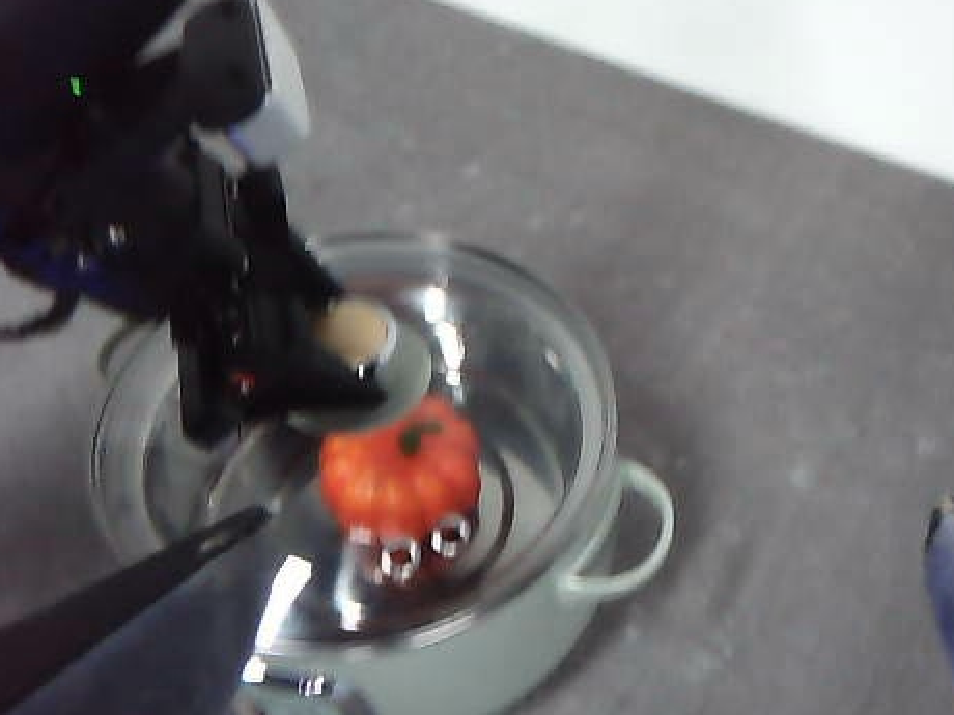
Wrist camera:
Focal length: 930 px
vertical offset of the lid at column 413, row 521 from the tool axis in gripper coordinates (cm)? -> down 16.9 centimeters
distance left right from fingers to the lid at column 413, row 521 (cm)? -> left 9.1 centimeters
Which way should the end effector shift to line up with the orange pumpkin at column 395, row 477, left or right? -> left
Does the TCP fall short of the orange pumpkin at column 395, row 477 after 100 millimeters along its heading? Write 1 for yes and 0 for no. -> 1
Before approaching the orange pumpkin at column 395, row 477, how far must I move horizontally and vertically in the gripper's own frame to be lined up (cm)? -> left 9.9 centimeters and down 14.7 centimeters
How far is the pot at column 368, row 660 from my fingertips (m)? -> 0.273 meters
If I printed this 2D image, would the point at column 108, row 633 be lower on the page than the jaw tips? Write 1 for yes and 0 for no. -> 1
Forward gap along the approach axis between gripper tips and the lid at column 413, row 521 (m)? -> 0.278 meters
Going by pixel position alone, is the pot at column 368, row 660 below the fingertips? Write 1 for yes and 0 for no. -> 1
